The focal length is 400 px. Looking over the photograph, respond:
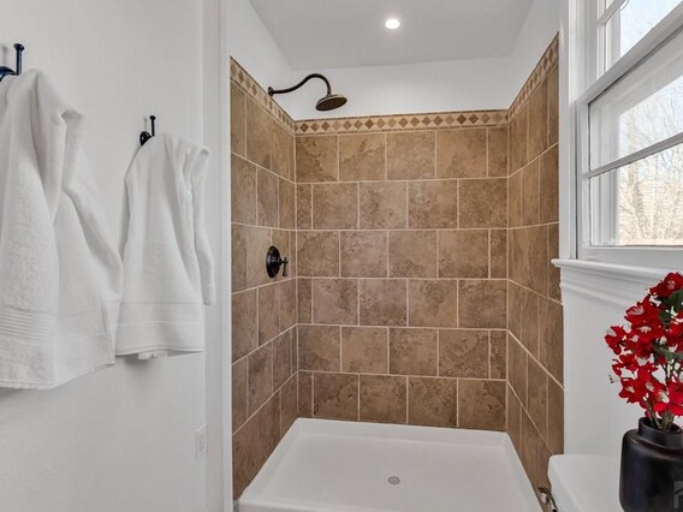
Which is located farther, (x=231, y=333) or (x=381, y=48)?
(x=381, y=48)

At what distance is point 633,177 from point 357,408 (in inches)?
77.1

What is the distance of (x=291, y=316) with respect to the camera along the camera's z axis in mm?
2475

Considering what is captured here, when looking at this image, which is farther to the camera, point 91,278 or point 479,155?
point 479,155

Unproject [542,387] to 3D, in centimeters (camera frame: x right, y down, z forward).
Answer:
(86, 56, 172)

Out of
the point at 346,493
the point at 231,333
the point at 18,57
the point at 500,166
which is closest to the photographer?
the point at 18,57

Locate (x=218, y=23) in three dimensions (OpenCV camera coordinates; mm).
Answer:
(-481, -907, 1554)

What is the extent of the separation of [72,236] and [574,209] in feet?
5.02

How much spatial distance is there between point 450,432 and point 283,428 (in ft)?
3.29

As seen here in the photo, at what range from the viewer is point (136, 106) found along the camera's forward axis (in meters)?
1.16

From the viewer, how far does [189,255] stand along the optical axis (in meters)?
1.16

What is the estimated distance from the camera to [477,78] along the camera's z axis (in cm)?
241

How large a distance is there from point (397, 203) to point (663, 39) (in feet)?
5.14

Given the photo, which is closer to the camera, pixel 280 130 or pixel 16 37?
pixel 16 37

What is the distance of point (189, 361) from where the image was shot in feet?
4.67

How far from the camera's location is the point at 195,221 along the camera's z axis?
121 centimetres

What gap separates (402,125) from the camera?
2.46m

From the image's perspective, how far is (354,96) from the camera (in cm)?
251

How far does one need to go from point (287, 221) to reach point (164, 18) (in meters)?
1.29

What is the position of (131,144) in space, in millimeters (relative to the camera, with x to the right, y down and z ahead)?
(-603, -319, 1141)

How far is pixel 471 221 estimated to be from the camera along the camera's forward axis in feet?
7.88

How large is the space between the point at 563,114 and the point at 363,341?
64.5 inches

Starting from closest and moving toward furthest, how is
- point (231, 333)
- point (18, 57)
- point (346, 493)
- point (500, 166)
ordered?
point (18, 57) → point (231, 333) → point (346, 493) → point (500, 166)
